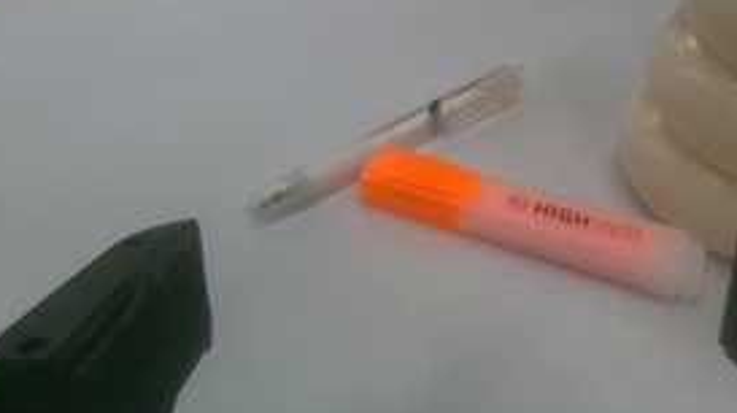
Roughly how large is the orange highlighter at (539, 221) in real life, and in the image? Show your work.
Real size ~ 12.0 cm
Endpoints: (365, 168), (703, 272)
Size in pixels = sqrt((703 - 365)**2 + (272 - 168)**2) = 354 px
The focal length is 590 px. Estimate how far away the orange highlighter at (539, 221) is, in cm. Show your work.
Distance from the camera = focal length * real size / size in pixels = 590 * 12.0 / 354 = 20.0 cm
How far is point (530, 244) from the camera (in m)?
0.201
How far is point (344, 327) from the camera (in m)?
0.182
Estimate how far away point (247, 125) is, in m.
0.248
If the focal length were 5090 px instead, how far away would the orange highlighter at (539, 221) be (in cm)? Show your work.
Distance from the camera = focal length * real size / size in pixels = 5090 * 12.0 / 354 = 172.5 cm
